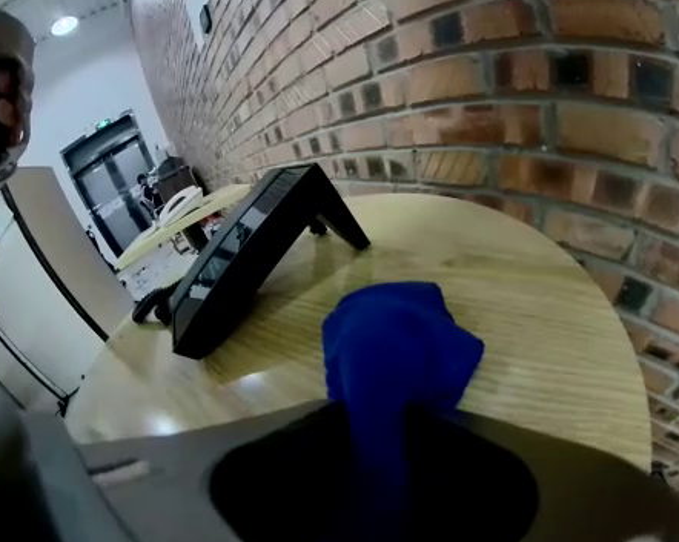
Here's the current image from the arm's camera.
**Question:** How far away does the spot at pixel x=231, y=166 sit from the point where this was shot? Answer in a sentence.
**Answer:** The range from the camera to the spot at pixel x=231, y=166 is 122.6 cm.

**Question:** Give a pixel on the cloth, and its distance along the optical axis in cm.
**Answer:** x=400, y=341, 10.1 cm

**Question:** I want the one farther from the camera, the spot at pixel x=194, y=238 or the spot at pixel x=338, y=269. Answer in a sentence.
**Answer:** Comparing the spot at pixel x=194, y=238 with the spot at pixel x=338, y=269, the object at greater depth is the spot at pixel x=194, y=238.

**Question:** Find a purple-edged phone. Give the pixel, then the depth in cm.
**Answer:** I'd need a view that shows the purple-edged phone, and this one doesn't.

